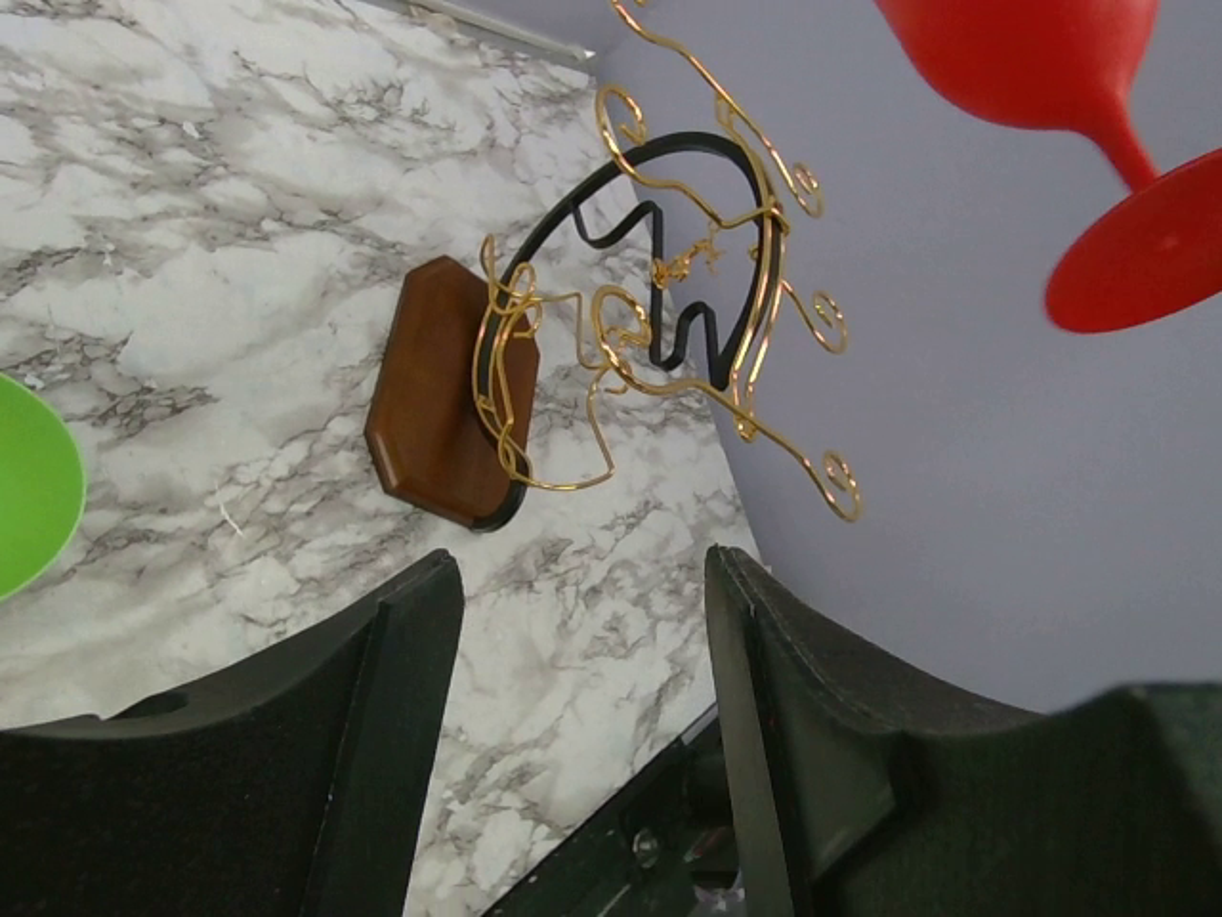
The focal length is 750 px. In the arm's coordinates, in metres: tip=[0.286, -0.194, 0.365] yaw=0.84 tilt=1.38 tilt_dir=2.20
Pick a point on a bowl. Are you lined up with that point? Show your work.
Bowl: at (41, 457)
Where the gripper would land if lowered straight down: (71, 704)
Error right in the image ≈ -0.062 m
Error up in the image ≈ 0.066 m
Image right, in the arm's axes = (cos(yaw), sin(yaw)) = (cos(0.84), sin(0.84)) = (0.667, 0.745)
Image up, in the arm's axes = (-sin(yaw), cos(yaw)) = (-0.745, 0.667)
Move = error right × image right + error up × image up = -0.062 × (0.667, 0.745) + 0.066 × (-0.745, 0.667) = (-0.091, -0.002) m
Target = tip + move = (0.286, -0.194) + (-0.091, -0.002) = (0.195, -0.196) m
Length of the move = √((-0.091)² + (-0.002)²) = 0.091 m
Lined up (within 0.02 m)? 0.091 ≥ 0.02, so no
